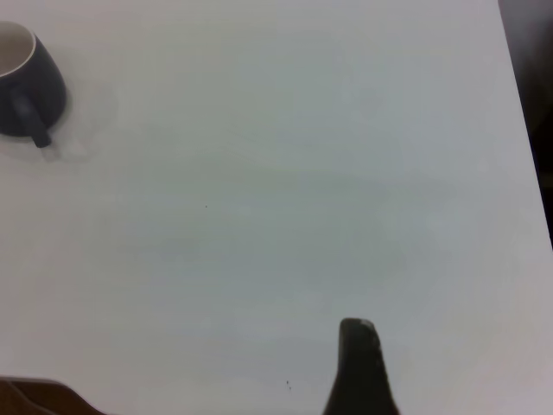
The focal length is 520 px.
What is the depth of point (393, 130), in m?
0.58
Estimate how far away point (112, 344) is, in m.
0.47
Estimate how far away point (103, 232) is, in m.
0.52
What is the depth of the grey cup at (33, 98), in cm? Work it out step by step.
Actual size ~ 10.4 cm
Edge pixels: (33, 33), (33, 140)
Size in the image = 140 - 33 = 107 px
Depth = focal length * actual size / size in the image = 520 * 10.4 / 107 = 50.5 cm
